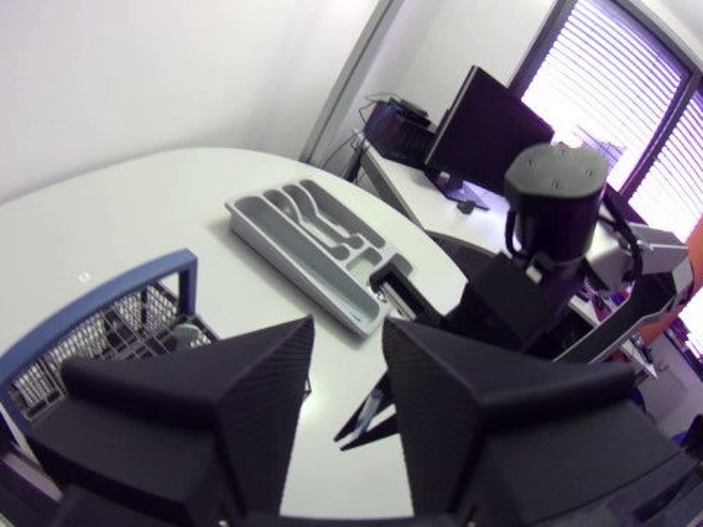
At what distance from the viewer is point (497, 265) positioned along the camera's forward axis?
153 millimetres

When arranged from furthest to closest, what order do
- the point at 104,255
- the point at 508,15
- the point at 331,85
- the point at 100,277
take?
the point at 508,15 > the point at 331,85 > the point at 104,255 > the point at 100,277

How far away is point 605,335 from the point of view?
44.6 centimetres

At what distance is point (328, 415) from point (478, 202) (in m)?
1.371

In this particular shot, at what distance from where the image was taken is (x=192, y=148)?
2.692 ft

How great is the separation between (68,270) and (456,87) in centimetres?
223.0

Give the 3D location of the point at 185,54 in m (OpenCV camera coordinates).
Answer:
(-0.379, -0.466, 0.574)

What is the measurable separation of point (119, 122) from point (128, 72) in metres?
0.116

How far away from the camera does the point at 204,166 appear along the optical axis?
2.419ft

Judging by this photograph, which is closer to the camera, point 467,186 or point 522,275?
point 522,275

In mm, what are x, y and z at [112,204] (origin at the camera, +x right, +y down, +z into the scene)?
(-457, -104, 506)

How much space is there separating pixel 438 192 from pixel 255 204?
3.181ft

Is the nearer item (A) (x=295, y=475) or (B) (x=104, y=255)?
(A) (x=295, y=475)

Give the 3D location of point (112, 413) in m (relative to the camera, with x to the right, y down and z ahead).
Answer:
(-0.038, 0.025, 0.039)

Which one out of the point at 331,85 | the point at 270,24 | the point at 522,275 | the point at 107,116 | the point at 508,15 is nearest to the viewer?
the point at 522,275

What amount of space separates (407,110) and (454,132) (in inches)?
10.17

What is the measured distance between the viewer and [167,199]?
593mm

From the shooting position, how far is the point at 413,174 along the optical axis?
1.424 metres

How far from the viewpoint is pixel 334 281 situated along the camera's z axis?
0.633 metres

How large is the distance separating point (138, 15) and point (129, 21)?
0.021 m

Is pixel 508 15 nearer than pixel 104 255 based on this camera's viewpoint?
No

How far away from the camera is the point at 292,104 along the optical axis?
3.628 feet

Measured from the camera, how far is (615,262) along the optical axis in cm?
17.1
